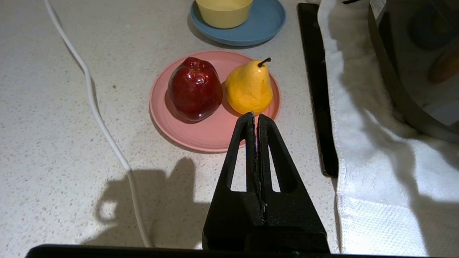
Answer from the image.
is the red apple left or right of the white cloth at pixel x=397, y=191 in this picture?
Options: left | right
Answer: left
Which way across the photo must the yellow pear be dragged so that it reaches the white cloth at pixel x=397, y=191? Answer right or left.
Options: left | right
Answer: right
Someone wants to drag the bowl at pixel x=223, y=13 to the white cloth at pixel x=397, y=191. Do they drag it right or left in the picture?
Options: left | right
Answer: right
